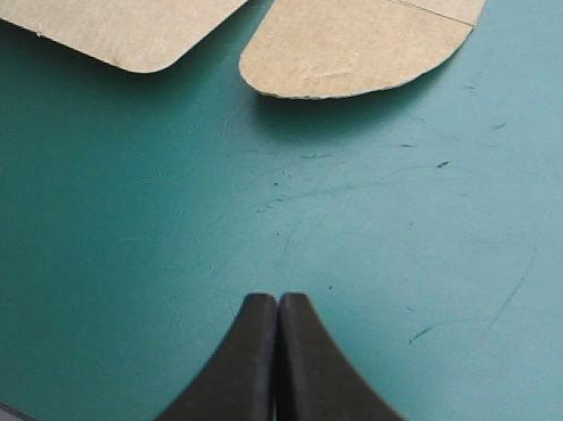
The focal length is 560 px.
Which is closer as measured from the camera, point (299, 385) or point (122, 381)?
point (299, 385)

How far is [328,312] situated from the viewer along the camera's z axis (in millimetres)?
260

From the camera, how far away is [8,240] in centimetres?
27.9

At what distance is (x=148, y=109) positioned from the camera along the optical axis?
28.7cm

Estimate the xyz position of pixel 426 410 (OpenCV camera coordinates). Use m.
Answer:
(0.062, 0.086, 0.249)

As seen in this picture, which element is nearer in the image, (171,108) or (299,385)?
(299,385)

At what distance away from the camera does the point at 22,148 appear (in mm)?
288

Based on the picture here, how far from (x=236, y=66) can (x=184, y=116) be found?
0.04 meters

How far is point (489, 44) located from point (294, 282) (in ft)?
0.49

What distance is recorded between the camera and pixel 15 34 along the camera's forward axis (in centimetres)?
30.2

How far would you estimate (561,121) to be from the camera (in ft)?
0.88

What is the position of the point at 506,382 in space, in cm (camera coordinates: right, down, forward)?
(9.6, 7.4, 24.8)

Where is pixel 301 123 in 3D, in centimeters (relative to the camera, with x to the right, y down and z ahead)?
(1.0, -4.4, 27.9)

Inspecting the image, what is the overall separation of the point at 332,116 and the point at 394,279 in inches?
3.32

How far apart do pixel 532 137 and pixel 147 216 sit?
18.8 cm

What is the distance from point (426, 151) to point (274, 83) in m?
0.08

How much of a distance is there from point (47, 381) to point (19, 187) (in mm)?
96

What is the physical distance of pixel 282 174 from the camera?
0.28 m

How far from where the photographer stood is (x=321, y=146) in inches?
10.86

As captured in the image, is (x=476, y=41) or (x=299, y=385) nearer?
(x=299, y=385)

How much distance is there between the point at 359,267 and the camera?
0.862 feet
